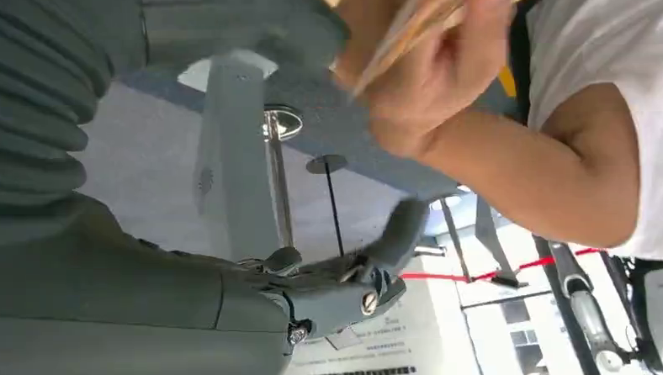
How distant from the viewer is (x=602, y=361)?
4.500ft

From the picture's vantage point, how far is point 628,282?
138.6 centimetres

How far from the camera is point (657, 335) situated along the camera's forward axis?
127.0 centimetres

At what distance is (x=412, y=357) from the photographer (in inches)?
192.21

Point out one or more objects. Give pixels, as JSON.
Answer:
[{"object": "card", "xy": [411, 27]}]

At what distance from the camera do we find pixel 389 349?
16.588 ft

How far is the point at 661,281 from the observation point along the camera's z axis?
50.19 inches
